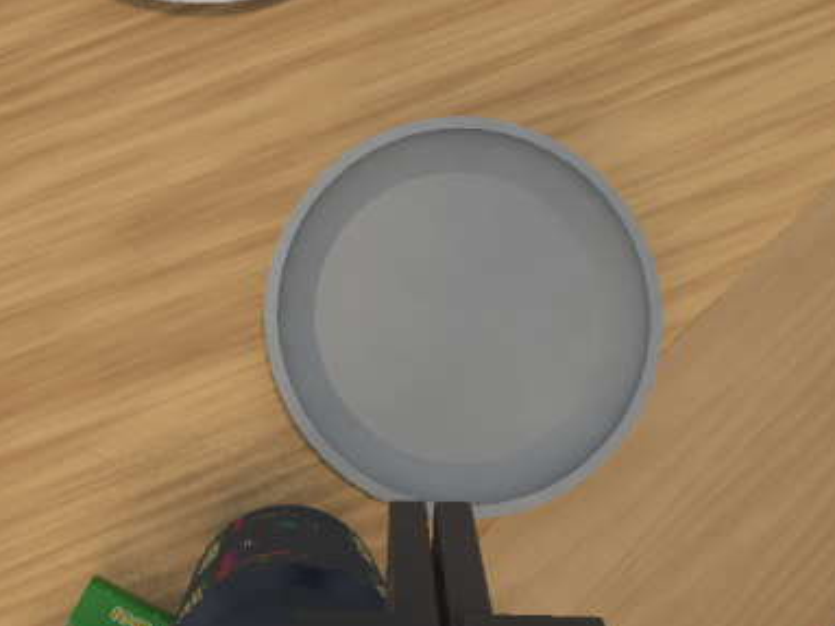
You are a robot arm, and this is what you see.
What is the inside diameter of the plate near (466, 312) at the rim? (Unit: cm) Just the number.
13.2
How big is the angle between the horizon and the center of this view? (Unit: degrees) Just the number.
81
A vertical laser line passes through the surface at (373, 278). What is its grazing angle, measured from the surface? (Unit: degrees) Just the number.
90
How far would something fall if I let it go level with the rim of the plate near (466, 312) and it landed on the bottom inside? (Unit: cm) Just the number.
1.2
